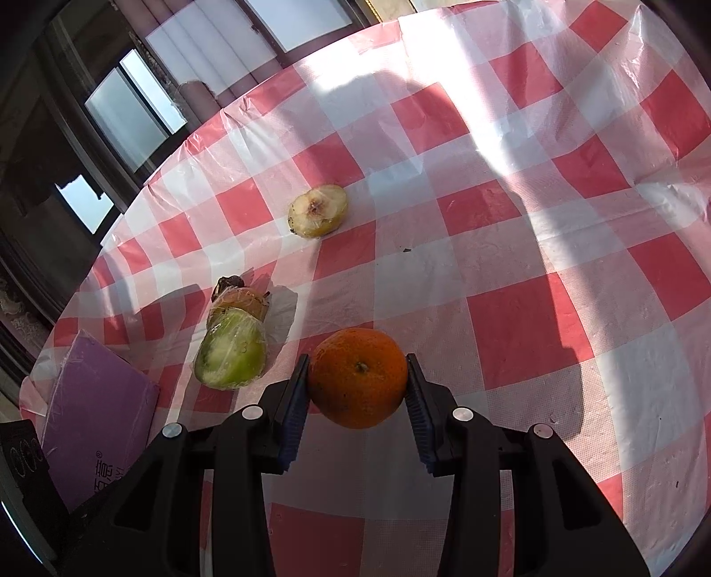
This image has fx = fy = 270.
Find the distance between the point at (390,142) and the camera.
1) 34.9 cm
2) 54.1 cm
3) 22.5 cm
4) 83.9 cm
3
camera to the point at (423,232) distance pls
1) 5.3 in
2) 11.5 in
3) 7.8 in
3
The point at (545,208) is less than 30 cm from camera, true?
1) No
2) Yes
2
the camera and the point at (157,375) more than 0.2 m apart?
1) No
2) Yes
2
